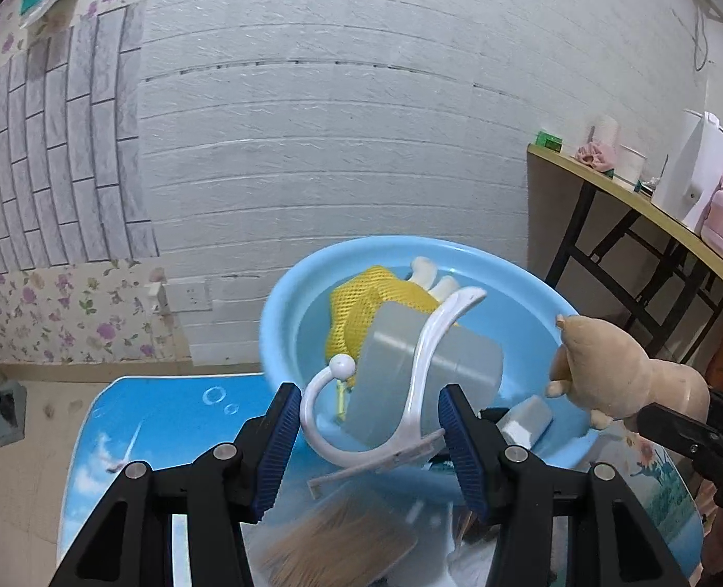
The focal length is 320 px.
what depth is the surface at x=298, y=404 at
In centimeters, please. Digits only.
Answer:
11.7
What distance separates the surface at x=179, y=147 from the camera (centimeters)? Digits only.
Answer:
50.3
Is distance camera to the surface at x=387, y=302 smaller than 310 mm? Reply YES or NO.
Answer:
YES
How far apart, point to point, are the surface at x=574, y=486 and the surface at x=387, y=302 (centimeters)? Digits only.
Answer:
11.7
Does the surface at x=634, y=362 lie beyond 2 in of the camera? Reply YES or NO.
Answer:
YES
